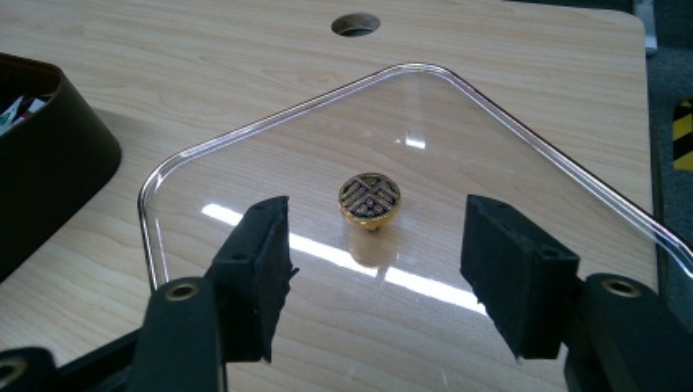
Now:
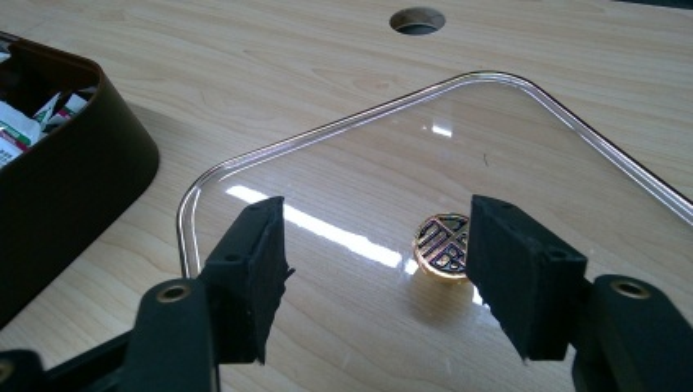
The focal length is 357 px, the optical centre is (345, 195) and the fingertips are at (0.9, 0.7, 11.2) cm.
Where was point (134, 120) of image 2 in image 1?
[95, 117]
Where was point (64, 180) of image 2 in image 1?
[29, 170]
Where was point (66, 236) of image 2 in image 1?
[33, 221]
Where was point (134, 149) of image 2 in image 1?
[96, 144]
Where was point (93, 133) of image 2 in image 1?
[54, 129]
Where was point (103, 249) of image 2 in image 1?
[70, 233]
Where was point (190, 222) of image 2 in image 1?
[151, 204]
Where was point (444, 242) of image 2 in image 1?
[363, 195]
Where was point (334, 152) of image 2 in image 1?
[279, 137]
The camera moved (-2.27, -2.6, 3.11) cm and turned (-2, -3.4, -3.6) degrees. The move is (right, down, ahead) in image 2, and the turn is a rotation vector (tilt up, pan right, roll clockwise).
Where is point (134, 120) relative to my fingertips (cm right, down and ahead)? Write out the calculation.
Match in image 1: (95, 117)
Lens distortion: small
With the camera's turn undone = (95, 117) rotated by (2, 3.4, 3.6) degrees = (129, 93)
Shift in y = 93 - 120 = -27 px
Pixels from centre = 93 - 195 = -102 px
Depth = (focal length * move down - pixels from centre * move ahead) / shift = (357 * (-2.6) - (-102) * 3.11) / (-27) = (-928.2 - (-317.22)) / (-27) = -610.98 / (-27) = 22.6 cm
Right of the camera ~ -13.5 cm
Down from the camera ~ -4.9 cm
From the fingertips = (right, down, depth) - fingertips = (-13.5, -4.9, 22.6) - (0.9, 0.7, 11.2) = (-14.4, -5.6, 11.4) cm
Would the fingertips close on that exact spot? no
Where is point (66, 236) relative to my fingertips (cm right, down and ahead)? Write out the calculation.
Match in image 1: (33, 221)
Lens distortion: small
With the camera's turn undone = (33, 221) rotated by (2, 3.4, 3.6) degrees = (68, 190)
Shift in y = 190 - 236 = -46 px
Pixels from centre = 190 - 195 = -5 px
Depth = (focal length * move down - pixels from centre * move ahead) / shift = (357 * (-2.6) - (-5) * 3.11) / (-46) = (-928.2 - (-15.55)) / (-46) = -912.65 / (-46) = 19.8 cm
Right of the camera ~ -15.7 cm
Down from the camera ~ 2.3 cm
From the fingertips = (right, down, depth) - fingertips = (-15.7, 2.3, 19.8) - (0.9, 0.7, 11.2) = (-16.6, 1.6, 8.6) cm
Would the fingertips close on that exact spot? no
